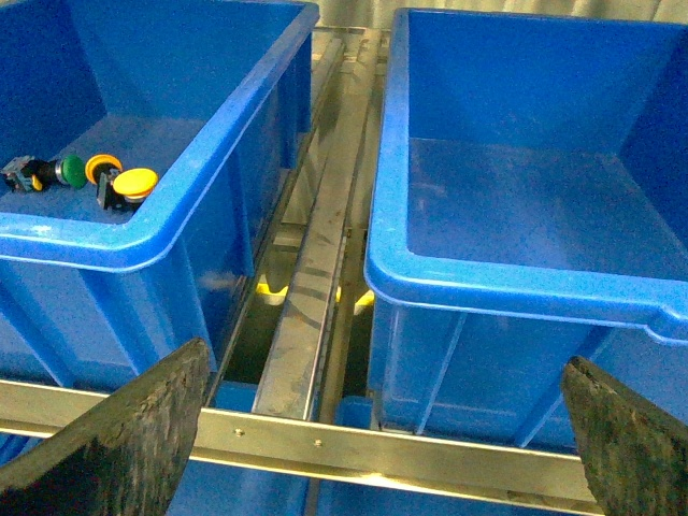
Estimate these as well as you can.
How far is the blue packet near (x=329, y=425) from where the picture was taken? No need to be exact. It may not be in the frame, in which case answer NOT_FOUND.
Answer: NOT_FOUND
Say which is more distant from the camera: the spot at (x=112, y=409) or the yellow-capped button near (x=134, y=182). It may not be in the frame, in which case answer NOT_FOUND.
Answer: the yellow-capped button near (x=134, y=182)
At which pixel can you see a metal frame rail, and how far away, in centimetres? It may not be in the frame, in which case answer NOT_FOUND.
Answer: (x=311, y=280), 38 centimeters
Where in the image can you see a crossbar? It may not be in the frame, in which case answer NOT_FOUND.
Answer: (x=355, y=452)
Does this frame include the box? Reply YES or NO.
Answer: YES
